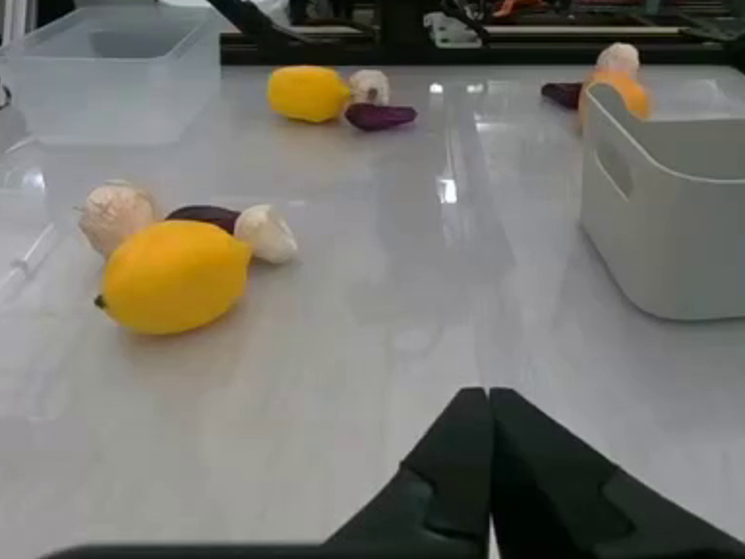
- What's the minimum gripper opening that fits around the yellow lemon-like fruit located at column 177, row 267 in centimeters? Tell me briefly.
- That'd be about 6 centimeters.
